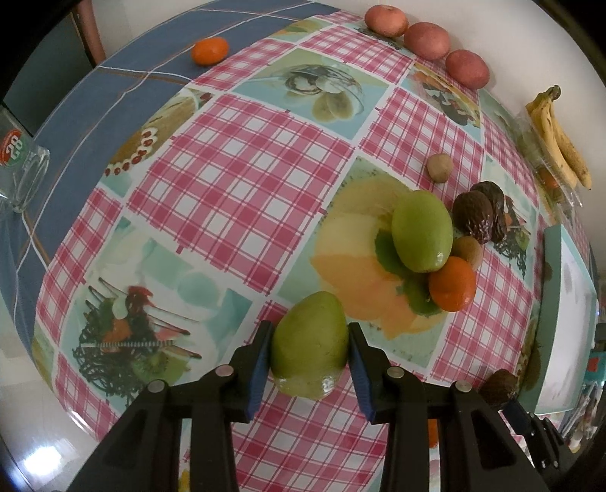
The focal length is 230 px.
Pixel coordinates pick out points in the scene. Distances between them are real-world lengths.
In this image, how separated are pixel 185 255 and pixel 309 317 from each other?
0.08 metres

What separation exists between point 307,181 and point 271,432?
0.521 ft

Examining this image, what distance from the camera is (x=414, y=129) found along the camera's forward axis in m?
0.17

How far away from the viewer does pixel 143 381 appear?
0.346 feet

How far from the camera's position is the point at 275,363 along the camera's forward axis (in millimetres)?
97

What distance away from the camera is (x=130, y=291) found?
0.377 ft

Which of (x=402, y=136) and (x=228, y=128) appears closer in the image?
(x=228, y=128)

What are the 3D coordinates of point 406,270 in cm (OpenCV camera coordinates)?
(6.6, 0.3, 14.6)

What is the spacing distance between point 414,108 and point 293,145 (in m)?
0.14

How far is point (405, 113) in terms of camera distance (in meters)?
0.18

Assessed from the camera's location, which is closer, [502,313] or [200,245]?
[200,245]

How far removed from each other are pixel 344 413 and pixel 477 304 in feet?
0.44

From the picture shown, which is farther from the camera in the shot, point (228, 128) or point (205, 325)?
point (228, 128)

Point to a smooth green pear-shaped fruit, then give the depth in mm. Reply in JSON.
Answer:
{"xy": [309, 344], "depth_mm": 94}

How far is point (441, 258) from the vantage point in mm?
118

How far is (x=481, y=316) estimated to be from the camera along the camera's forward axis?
150mm

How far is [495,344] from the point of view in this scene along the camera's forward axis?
0.489ft

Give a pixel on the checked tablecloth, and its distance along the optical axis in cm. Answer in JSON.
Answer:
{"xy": [242, 181], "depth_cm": 13.9}

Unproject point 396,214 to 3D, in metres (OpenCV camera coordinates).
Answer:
(0.054, -0.031, 0.131)
